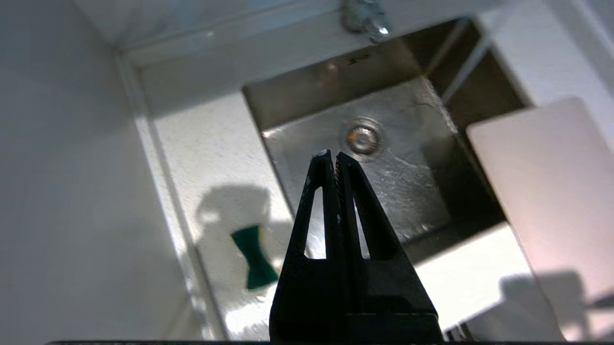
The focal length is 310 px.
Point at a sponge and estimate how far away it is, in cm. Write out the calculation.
Location: (263, 276)
Edges: (246, 228), (263, 285)
Size in pixels = √((263 − 246)² + (285 − 228)²) = 59 px
True size ≈ 9.1 cm
Distance = focal length × true size ÷ size in pixels = 310 × 9.1 ÷ 59 = 47.8 cm
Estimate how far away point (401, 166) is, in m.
0.74
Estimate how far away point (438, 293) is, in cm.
47.7
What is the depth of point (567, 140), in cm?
59.6
